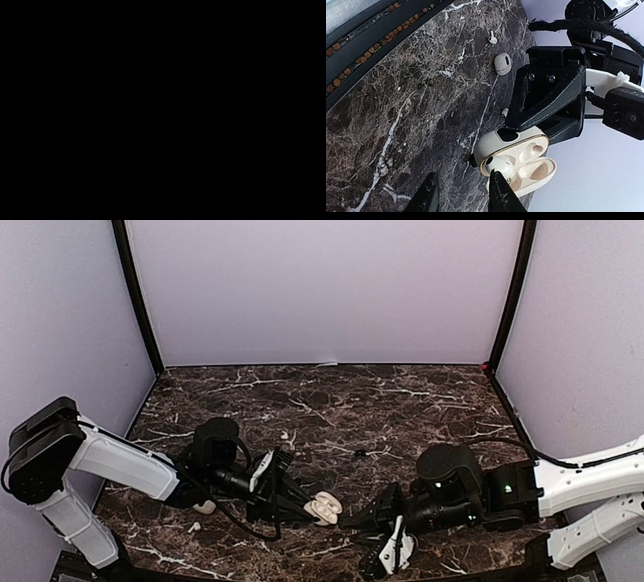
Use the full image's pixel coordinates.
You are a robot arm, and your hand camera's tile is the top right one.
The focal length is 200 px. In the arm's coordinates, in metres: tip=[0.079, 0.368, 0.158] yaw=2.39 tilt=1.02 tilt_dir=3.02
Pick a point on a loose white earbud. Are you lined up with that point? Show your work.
Loose white earbud: at (492, 37)
Going straight down, the gripper lands at: (355, 136)
Error right in the image ~ 0.268 m
Error up in the image ~ 0.166 m
Image right, in the arm's axes = (cos(yaw), sin(yaw)) = (cos(2.39), sin(2.39)) = (-0.731, 0.683)
Image up, in the arm's axes = (-sin(yaw), cos(yaw)) = (-0.683, -0.731)
Move = error right * image right + error up * image up = 0.268 * (-0.731, 0.683) + 0.166 * (-0.683, -0.731) = (-0.309, 0.062) m
New position = tip + move = (0.079, 0.368) + (-0.309, 0.062) = (-0.230, 0.430) m
Length of the move = sqrt((-0.309)**2 + 0.062**2) = 0.315 m
Lined up (within 0.02 m)? 0.315 >= 0.02, so no
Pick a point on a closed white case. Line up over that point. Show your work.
Closed white case: at (503, 63)
Going straight down, the gripper lands at: (355, 136)
Error right in the image ~ 0.289 m
Error up in the image ~ 0.113 m
Image right, in the arm's axes = (cos(yaw), sin(yaw)) = (cos(2.39), sin(2.39)) = (-0.731, 0.683)
Image up, in the arm's axes = (-sin(yaw), cos(yaw)) = (-0.683, -0.731)
Move = error right * image right + error up * image up = 0.289 * (-0.731, 0.683) + 0.113 * (-0.683, -0.731) = (-0.288, 0.115) m
New position = tip + move = (0.079, 0.368) + (-0.288, 0.115) = (-0.209, 0.483) m
Length of the move = sqrt((-0.288)**2 + 0.115**2) = 0.310 m
Lined up already (within 0.02 m)? 0.310 >= 0.02, so no
